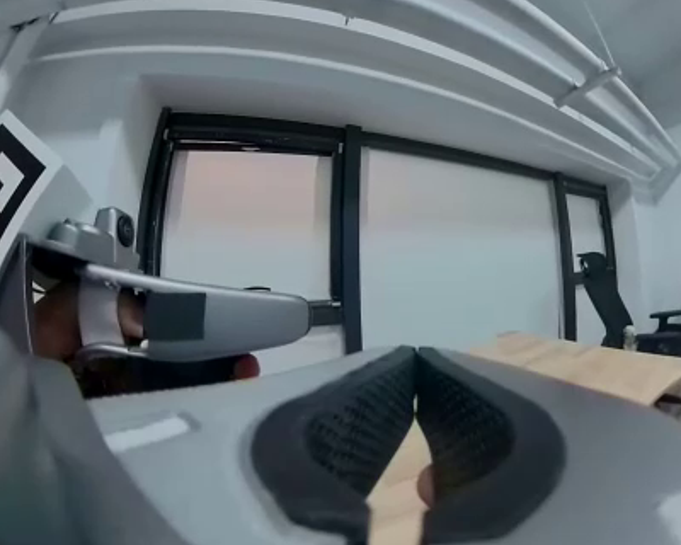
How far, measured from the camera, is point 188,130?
104.9 centimetres

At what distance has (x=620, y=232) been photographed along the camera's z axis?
1529mm

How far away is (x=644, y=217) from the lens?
140.8cm

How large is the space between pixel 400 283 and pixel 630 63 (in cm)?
376.2

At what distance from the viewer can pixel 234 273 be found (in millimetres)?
1187

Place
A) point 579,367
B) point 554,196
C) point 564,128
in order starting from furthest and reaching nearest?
point 554,196
point 564,128
point 579,367

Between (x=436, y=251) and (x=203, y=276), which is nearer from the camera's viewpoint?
(x=203, y=276)

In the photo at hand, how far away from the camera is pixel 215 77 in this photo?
82.6cm

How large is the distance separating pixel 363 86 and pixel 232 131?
630 mm

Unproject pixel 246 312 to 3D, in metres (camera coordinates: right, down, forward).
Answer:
(-0.046, 0.020, 0.129)

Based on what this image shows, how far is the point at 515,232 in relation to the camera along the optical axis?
1463mm

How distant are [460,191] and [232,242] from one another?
127.0 cm

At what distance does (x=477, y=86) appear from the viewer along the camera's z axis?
962 millimetres

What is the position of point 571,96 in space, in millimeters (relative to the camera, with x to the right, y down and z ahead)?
(1179, -911, 780)

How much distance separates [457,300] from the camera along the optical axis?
138.9 cm

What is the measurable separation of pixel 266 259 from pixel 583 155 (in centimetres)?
224.9

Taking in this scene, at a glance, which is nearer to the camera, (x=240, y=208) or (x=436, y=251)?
(x=240, y=208)

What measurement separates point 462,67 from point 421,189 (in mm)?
687

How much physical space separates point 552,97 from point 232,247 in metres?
1.844

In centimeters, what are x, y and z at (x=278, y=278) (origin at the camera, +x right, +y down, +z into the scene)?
(-28.3, 3.0, 122.3)

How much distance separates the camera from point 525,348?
836 millimetres

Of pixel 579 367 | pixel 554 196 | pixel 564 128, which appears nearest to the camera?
pixel 579 367
